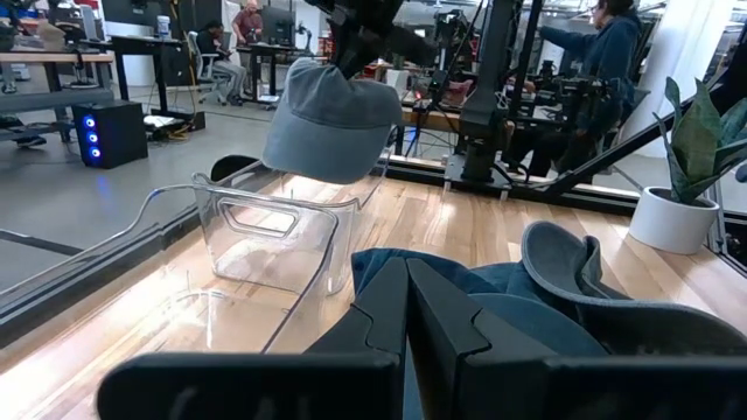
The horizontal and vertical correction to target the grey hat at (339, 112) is 0.056 metres to the left and 0.014 metres up.
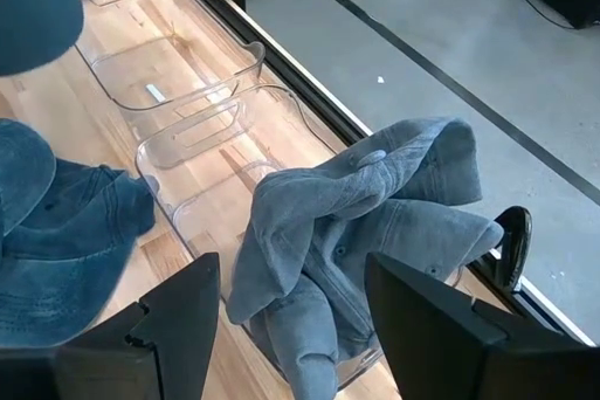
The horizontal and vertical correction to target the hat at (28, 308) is 0.213 metres to the left and 0.144 metres down.
